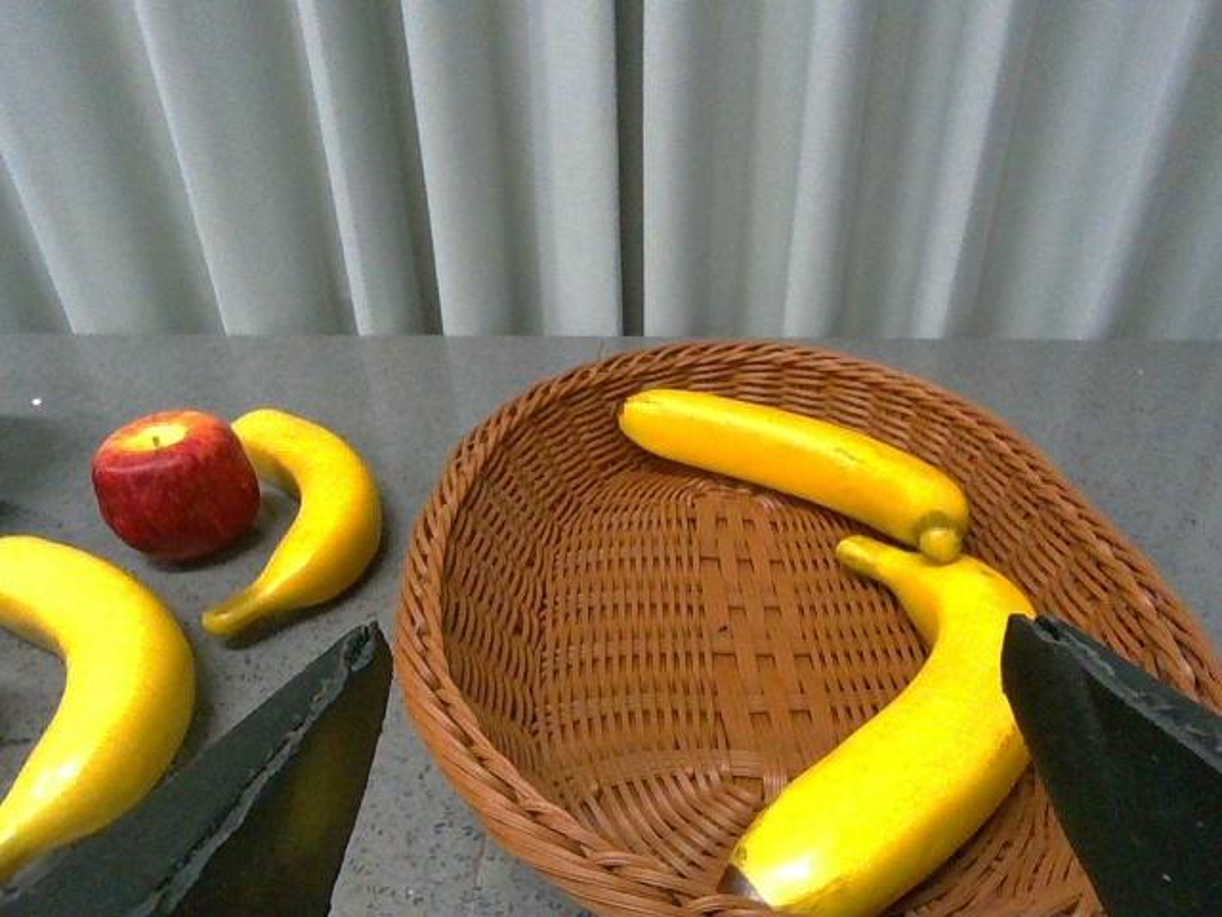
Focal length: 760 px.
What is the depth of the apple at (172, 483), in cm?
37.0
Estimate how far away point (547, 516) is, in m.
0.37
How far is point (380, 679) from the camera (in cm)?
9.8
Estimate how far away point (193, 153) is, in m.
0.59
